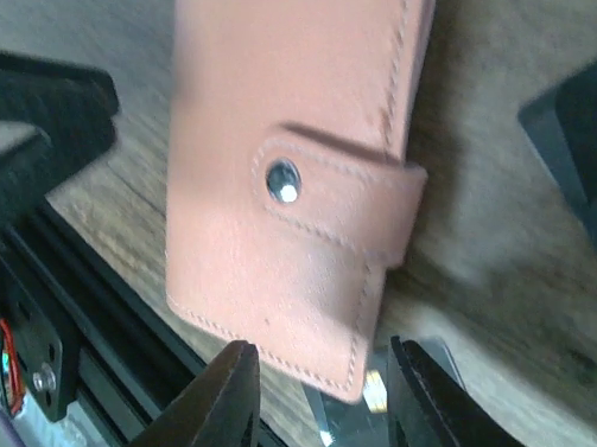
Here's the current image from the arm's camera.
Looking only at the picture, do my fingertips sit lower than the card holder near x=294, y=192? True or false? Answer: True.
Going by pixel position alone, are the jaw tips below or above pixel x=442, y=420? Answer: In the picture, the jaw tips are above pixel x=442, y=420.
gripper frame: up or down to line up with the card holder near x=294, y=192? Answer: You'd move up.
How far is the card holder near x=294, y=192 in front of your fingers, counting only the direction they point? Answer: 2.7 centimetres along the approach axis.
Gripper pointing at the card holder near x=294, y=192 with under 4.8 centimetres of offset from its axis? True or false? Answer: True
